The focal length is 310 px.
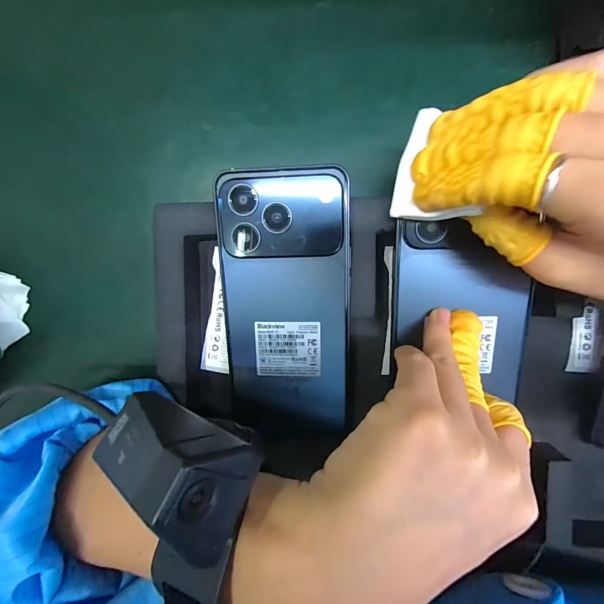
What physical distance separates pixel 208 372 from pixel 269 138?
166 millimetres

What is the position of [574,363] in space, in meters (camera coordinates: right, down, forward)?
(0.171, 0.039, 0.193)

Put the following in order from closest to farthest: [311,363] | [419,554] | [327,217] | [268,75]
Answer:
1. [419,554]
2. [327,217]
3. [311,363]
4. [268,75]

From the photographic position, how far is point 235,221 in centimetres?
17.3

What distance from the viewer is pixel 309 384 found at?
0.194 meters

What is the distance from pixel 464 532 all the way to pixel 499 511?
1.5cm

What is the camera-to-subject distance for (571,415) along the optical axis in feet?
0.641

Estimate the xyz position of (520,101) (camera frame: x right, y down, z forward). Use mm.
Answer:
(84, -77, 118)

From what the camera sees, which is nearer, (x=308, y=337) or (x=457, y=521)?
(x=457, y=521)

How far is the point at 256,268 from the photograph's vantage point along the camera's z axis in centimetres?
18.2

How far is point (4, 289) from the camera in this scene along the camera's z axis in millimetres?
223

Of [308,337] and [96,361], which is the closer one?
[308,337]

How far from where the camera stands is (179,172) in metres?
0.221

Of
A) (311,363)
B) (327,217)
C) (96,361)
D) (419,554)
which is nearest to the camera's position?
(419,554)

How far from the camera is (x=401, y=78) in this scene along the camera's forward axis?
0.669 ft

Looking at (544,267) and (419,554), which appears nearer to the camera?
(419,554)

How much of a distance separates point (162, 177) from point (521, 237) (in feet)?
0.737

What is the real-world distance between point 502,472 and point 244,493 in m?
0.086

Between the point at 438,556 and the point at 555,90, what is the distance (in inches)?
6.58

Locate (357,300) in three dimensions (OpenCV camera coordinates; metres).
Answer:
(0.033, -0.001, 0.183)

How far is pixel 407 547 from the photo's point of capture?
9.8cm

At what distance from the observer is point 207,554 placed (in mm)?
86

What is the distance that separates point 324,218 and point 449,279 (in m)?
0.082
